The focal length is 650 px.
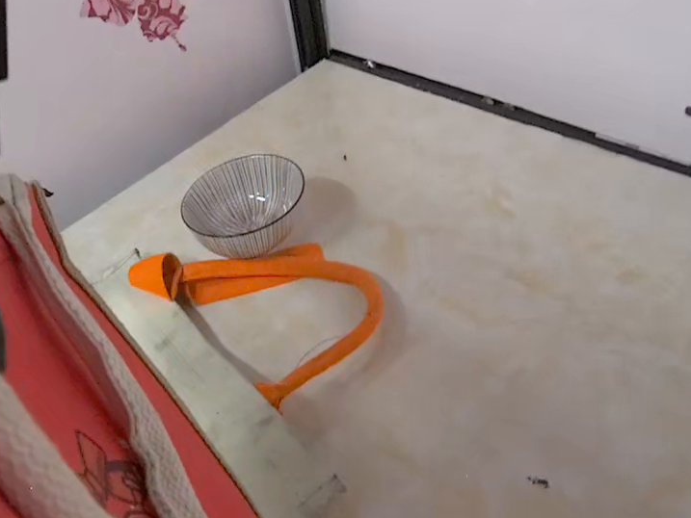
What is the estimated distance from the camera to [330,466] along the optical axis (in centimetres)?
44.8

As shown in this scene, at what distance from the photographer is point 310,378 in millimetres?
468

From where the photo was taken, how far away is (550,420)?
1.509 ft

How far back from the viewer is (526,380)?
0.485 m

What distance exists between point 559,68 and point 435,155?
5.16 inches

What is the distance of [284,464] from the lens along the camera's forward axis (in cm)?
42.1

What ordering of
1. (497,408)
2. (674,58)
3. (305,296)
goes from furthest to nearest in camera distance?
(674,58) → (305,296) → (497,408)

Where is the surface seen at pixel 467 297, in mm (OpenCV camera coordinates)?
(91, 31, 550)

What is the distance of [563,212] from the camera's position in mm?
610

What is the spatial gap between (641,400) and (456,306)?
14.0 cm

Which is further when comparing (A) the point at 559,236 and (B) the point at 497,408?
(A) the point at 559,236

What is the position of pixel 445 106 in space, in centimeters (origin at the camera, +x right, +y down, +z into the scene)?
(9.7, -14.8, 75.7)

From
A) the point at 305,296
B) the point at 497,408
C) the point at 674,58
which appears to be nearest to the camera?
the point at 497,408

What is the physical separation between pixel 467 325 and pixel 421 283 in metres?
0.058

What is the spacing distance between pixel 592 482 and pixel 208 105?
0.628 metres

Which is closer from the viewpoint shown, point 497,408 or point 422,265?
point 497,408

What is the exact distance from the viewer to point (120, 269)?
2.099 feet

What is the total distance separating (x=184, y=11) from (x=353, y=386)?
50.9cm

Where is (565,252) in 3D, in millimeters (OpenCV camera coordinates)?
(166, -1, 573)

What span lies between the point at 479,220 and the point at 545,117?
0.173m

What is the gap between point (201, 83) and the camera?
0.839m

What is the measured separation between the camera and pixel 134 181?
0.813m
